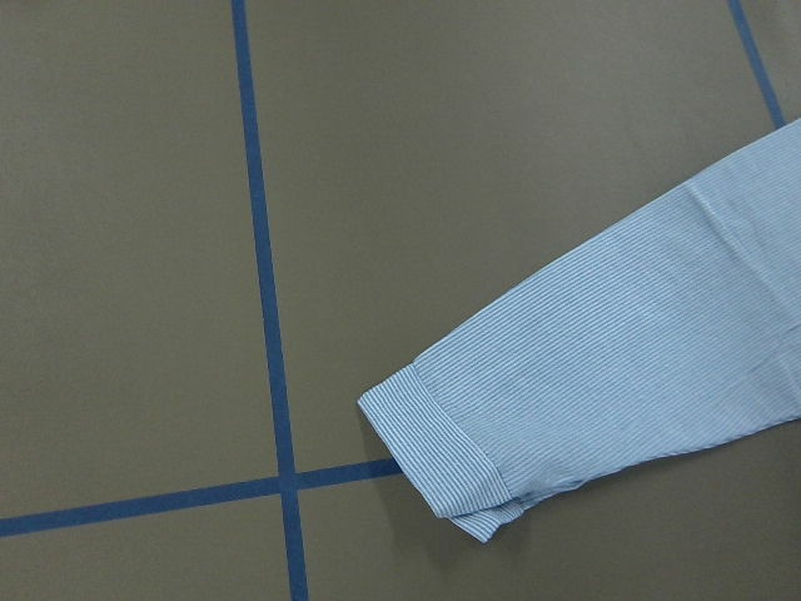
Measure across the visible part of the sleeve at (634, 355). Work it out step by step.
Physical span ≈ 15.0 cm
Edges: (572, 251), (692, 451)
Span in the image = √((692 − 572)² + (451 − 251)²) = 233 px
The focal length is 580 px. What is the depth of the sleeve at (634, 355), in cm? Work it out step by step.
Distance = focal length × physical span ÷ span in the image = 580 × 15.0 ÷ 233 = 37.3 cm
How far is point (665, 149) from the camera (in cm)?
43.2
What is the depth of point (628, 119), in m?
0.44
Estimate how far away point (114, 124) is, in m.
0.40
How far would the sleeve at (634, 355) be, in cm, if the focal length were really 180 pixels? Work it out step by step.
Distance = focal length × physical span ÷ span in the image = 180 × 15.0 ÷ 233 = 11.6 cm
